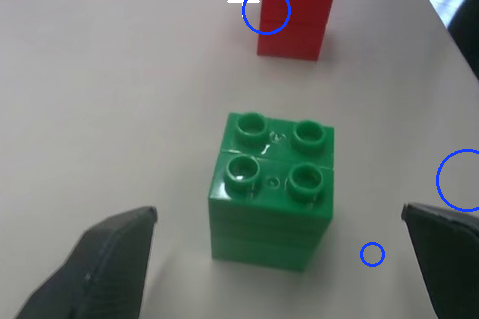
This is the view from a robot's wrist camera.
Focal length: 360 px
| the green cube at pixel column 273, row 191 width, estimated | 31 millimetres |
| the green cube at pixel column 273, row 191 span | 44 millimetres |
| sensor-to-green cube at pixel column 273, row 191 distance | 90 millimetres |
